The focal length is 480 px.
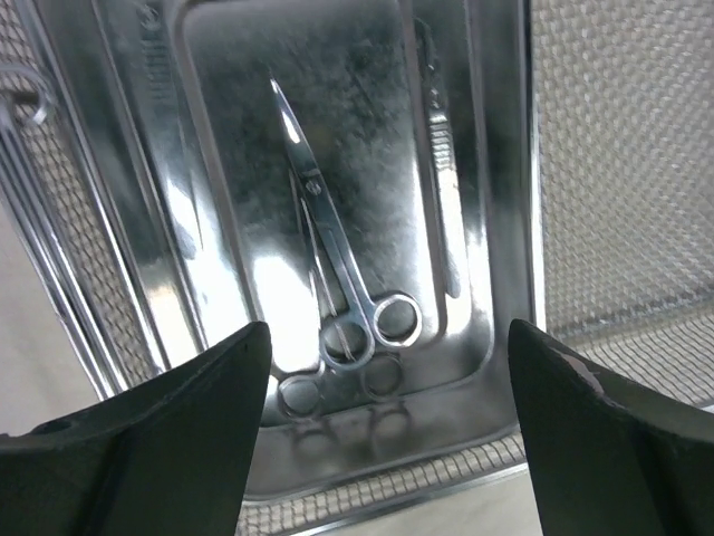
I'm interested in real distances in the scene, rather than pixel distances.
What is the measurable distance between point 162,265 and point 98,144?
5.3cm

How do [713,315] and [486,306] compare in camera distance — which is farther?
[713,315]

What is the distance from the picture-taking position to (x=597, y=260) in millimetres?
252

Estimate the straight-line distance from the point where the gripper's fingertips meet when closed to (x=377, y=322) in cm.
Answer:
9.2

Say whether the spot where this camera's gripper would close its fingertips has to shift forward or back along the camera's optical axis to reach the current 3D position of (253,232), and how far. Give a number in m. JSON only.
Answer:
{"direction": "forward", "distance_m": 0.069}

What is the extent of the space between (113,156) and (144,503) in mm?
149

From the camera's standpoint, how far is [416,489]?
0.207 meters

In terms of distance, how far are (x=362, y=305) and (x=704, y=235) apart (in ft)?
0.647

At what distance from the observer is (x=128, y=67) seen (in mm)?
189

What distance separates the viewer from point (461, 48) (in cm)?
20.6

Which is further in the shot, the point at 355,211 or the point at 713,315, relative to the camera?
the point at 713,315

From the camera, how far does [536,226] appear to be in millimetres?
193

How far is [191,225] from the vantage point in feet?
0.693

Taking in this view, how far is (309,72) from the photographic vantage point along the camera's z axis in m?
0.200

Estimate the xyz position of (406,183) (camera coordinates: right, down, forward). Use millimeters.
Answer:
(23, -39, 220)

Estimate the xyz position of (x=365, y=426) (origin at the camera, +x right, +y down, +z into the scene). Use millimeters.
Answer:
(5, 82, 250)

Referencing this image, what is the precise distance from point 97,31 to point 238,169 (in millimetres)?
68

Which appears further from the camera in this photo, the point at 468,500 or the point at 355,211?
the point at 468,500

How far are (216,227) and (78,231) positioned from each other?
0.061 meters

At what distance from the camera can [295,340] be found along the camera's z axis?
0.777ft

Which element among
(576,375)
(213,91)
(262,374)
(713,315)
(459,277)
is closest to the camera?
(576,375)

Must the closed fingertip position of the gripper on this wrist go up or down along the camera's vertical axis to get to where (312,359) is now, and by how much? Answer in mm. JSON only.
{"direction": "down", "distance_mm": 26}

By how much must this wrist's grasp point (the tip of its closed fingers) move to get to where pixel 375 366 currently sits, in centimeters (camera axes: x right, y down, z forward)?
(0.0, 3.2, 10.0)

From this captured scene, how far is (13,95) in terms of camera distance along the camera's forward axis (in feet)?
0.468

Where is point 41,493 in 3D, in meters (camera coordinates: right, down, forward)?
(-0.034, 0.024, 0.055)

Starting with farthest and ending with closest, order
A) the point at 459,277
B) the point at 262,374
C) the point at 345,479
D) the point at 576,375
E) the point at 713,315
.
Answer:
the point at 713,315 > the point at 459,277 > the point at 345,479 > the point at 262,374 > the point at 576,375

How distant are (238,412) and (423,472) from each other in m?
0.127
